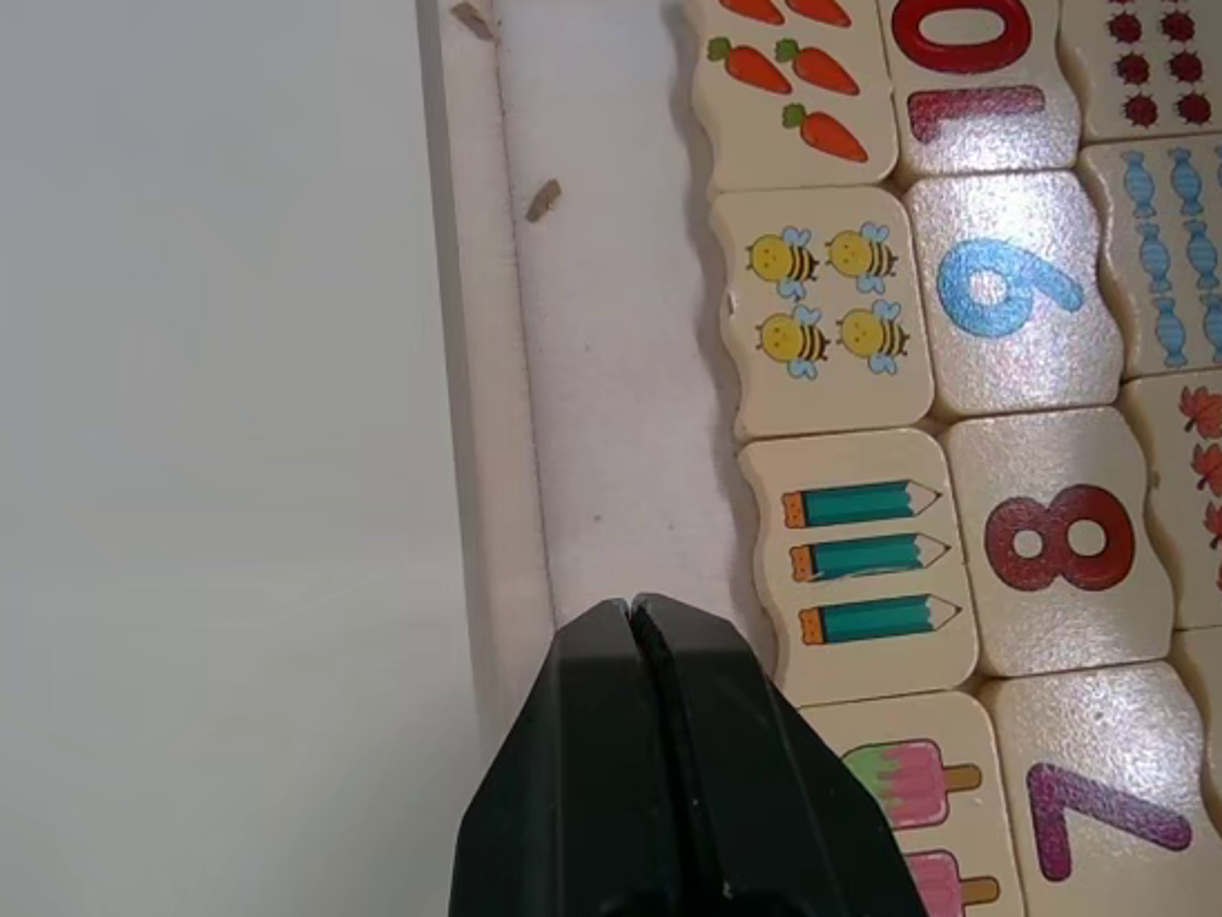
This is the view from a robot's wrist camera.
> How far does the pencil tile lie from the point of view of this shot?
Looks like 117 mm.
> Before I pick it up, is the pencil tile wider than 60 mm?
no
